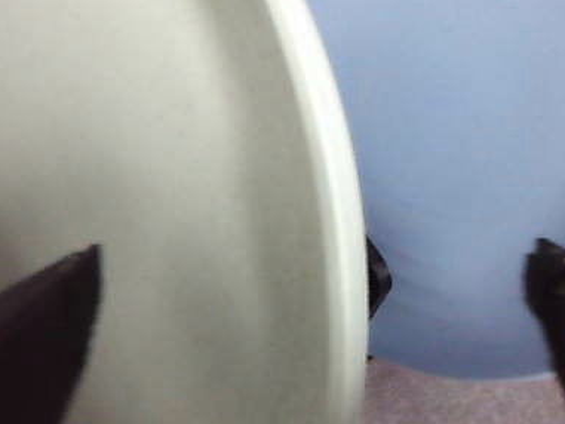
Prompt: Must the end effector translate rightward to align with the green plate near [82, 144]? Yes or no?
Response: no

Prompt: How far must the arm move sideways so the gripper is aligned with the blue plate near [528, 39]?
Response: It's 2.3 in right.

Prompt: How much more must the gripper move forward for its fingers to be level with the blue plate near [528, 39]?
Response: Approximately 2.8 in.

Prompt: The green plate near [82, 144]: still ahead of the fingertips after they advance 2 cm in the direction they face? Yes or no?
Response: yes

